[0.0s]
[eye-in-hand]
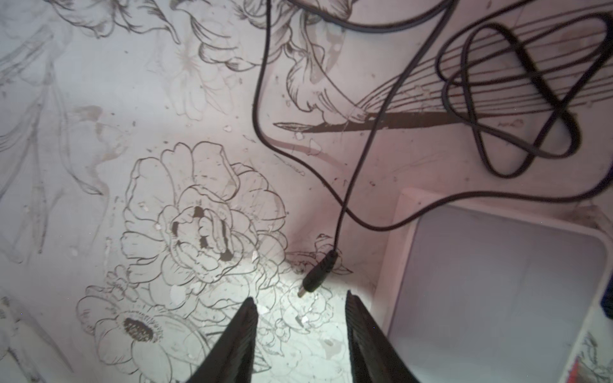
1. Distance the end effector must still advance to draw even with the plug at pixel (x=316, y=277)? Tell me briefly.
About 1.7 cm.
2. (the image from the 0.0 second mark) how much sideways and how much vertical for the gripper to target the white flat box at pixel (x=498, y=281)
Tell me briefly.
7.7 cm right and 2.0 cm up.
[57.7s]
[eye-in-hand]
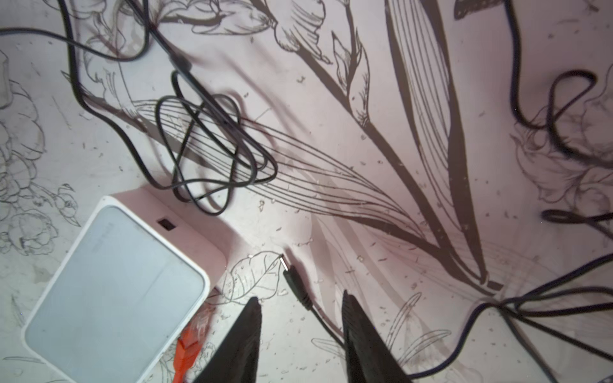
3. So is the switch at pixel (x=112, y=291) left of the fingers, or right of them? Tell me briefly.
Left, I think.
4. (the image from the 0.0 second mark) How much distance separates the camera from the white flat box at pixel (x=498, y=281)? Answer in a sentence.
I'd estimate 8.3 cm.
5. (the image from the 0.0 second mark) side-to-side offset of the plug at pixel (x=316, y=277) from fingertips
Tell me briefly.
Just about 0.9 cm right.
